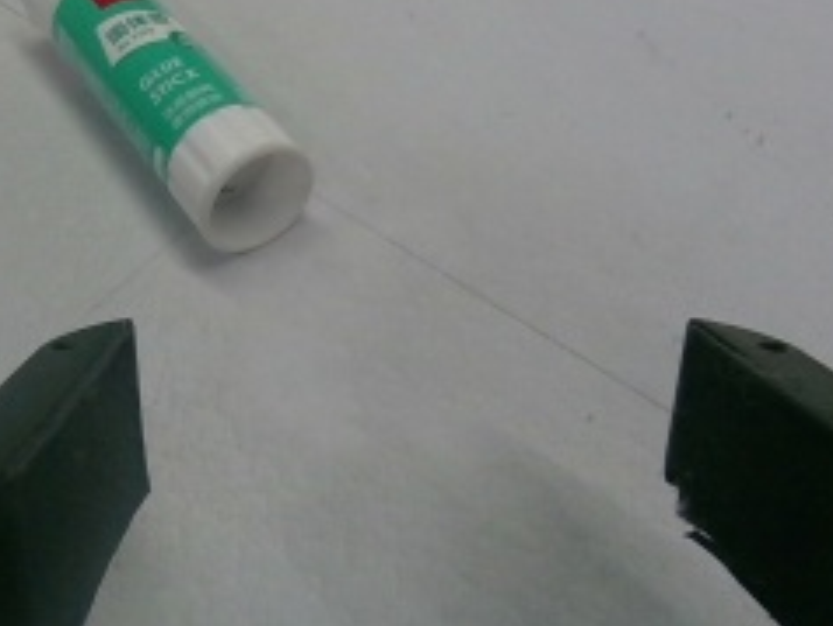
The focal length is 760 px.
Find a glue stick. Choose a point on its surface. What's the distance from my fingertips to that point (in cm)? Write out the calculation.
Where the fingertips would meet: pixel (398, 368), depth ≈ 11.2 cm
Glue stick: pixel (229, 162), depth ≈ 13.9 cm
Forward = object depth - fingertip depth = 13.9 - 11.2 = 2.7 cm
Right of the fingertips ≈ -2.9 cm
Down from the fingertips ≈ -3.6 cm
Straight-line distance = √(forward² + right² + down²) = √(2.7² + (-2.9)² + (-3.6)²) = 5.4 cm
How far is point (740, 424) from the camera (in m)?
0.083
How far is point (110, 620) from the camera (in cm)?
12.2
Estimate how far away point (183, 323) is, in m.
0.151
